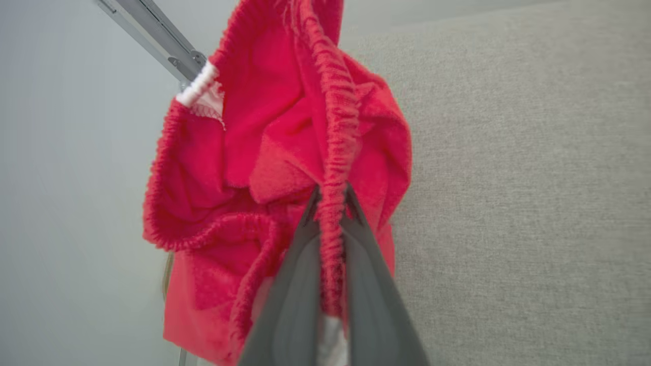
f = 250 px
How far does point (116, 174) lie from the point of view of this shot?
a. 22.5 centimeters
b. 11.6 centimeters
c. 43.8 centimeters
c
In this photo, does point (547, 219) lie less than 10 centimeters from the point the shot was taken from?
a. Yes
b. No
b
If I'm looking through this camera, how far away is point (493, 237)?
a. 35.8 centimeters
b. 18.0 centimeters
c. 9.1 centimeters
b
